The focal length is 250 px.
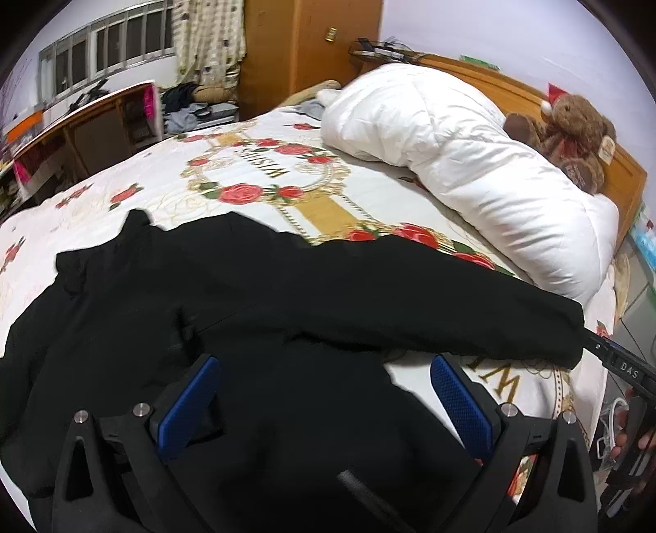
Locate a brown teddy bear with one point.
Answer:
(574, 130)

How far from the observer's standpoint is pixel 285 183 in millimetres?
515

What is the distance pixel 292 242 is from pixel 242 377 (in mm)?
185

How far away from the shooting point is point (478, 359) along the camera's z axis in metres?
0.265

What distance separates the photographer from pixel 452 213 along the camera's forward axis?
0.501m

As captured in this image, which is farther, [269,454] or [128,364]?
[128,364]

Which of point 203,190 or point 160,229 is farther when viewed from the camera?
point 203,190

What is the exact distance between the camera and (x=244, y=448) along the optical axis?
0.522 ft

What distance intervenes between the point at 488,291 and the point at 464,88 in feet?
2.176

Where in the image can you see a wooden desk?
[82, 135]

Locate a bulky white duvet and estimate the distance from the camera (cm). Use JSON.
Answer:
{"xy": [451, 155], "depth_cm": 40.0}

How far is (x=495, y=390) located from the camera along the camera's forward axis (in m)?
0.231

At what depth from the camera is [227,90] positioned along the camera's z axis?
3.797 feet

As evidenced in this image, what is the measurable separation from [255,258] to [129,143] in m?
1.428

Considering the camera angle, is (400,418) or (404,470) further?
(400,418)

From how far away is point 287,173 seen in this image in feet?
1.820

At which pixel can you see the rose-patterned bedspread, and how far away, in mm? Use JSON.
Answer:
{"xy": [164, 193], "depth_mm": 475}

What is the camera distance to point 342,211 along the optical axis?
0.462 m

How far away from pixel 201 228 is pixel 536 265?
21.37 inches

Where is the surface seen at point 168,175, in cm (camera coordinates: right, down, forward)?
(-42.5, -29.0, 54.8)

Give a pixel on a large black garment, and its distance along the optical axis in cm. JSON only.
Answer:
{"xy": [246, 294], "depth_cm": 25.6}

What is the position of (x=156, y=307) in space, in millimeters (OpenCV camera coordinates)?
(-186, 28, 236)

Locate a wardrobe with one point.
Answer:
(307,41)
